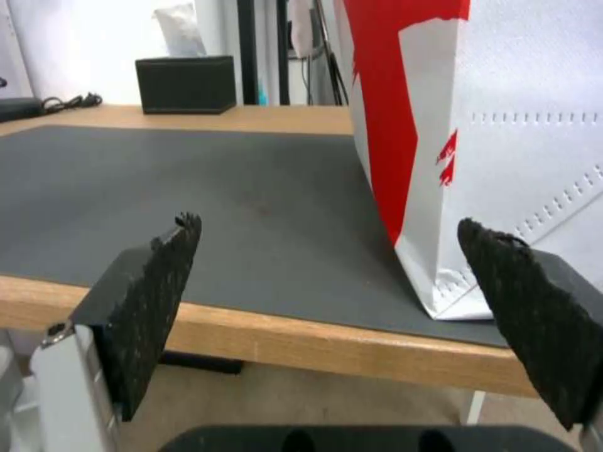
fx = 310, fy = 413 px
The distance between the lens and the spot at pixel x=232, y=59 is 30 inches.
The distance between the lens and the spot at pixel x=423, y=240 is 8 inches.
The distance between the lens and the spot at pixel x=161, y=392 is 42 inches.
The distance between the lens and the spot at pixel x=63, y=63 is 34 inches.
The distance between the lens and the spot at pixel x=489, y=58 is 6 inches.
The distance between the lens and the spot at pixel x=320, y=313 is 8 inches.
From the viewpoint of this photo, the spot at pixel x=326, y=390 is 42 inches away.
